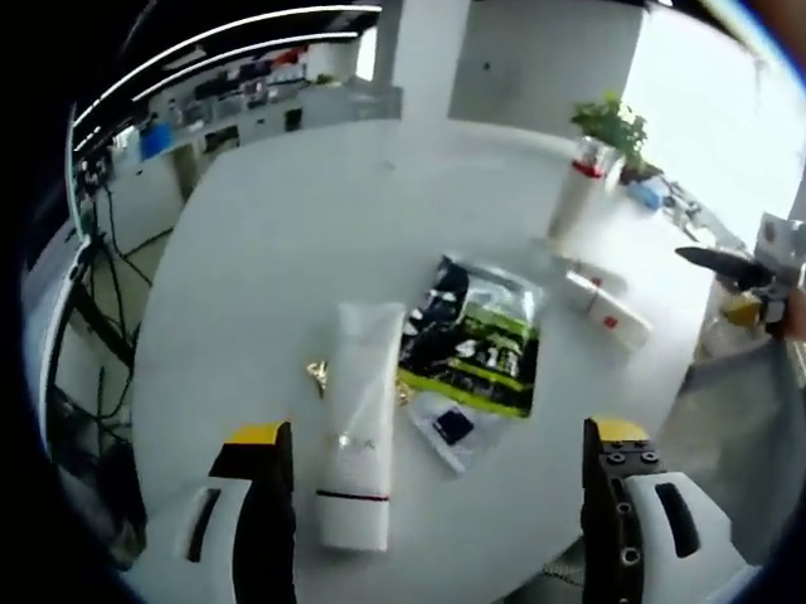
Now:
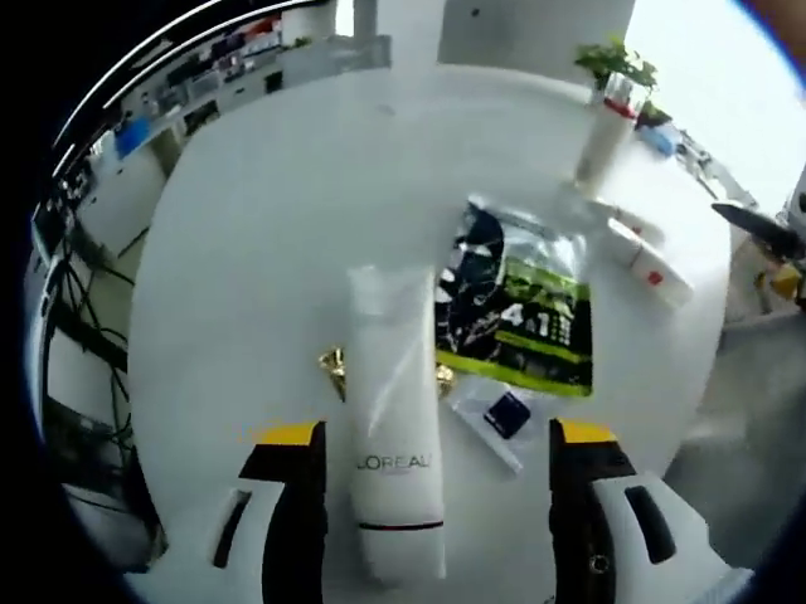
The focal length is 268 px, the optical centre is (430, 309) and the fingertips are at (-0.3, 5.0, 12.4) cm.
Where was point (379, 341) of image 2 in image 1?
[355, 359]
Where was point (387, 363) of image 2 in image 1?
[359, 378]
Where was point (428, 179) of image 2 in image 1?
[415, 233]
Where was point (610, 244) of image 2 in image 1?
[567, 293]
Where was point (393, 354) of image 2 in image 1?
[366, 371]
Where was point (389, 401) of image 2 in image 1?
[357, 405]
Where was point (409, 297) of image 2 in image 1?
[383, 328]
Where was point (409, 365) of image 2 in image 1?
[377, 381]
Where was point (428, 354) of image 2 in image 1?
[392, 373]
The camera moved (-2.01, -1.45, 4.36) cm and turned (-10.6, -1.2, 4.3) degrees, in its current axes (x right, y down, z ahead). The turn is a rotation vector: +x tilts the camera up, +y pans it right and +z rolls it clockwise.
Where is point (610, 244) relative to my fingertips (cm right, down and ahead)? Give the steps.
In image 1: (567, 293)
Lens distortion: too large to triangulate
Estimated depth ~ 21.2 cm
Right of the camera ~ 17.5 cm
Down from the camera ~ -6.3 cm
Offset = (right, down, depth) - fingertips = (17.5, -6.3, 21.2) - (-0.3, 5.0, 12.4) = (17.8, -11.3, 8.8) cm
Between the fingers? no
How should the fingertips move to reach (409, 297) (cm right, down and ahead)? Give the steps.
In image 1: (383, 328)
Lens distortion: small
With the camera's turn undone = (383, 328) rotated by (10.6, 1.2, -4.3) degrees = (388, 282)
Shift in x = 388 - 409 = -21 px
Pixels from centre = 388 - 430 = -42 px
Depth = (focal length * move right - pixels from centre * move ahead) / shift = (268 * (-2.01) - (-42) * 4.36) / (-21) = (-538.68 - (-183.12)) / (-21) = -355.56 / (-21) = 16.9 cm
Right of the camera = (x - centre x) * depth / focal length = (409 - 430) * 16.9 / 268 = -1.3 cm
Down from the camera = (y - centre y) * depth / focal length = (297 - 309) * 16.9 / 268 = -0.8 cm
Offset = (right, down, depth) - fingertips = (-1.3, -0.8, 16.9) - (-0.3, 5.0, 12.4) = (-1.0, -5.8, 4.5) cm
Between the fingers? no
